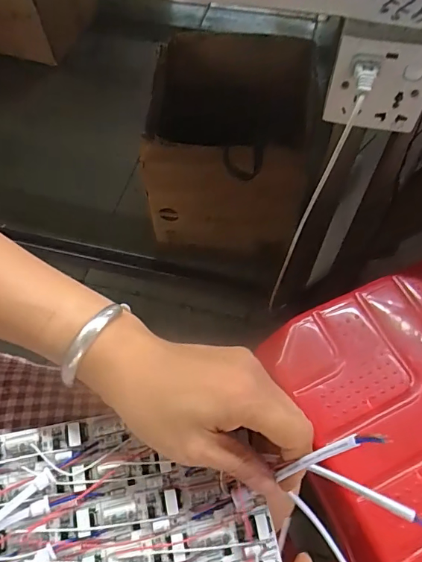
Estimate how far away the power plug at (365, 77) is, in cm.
35.0
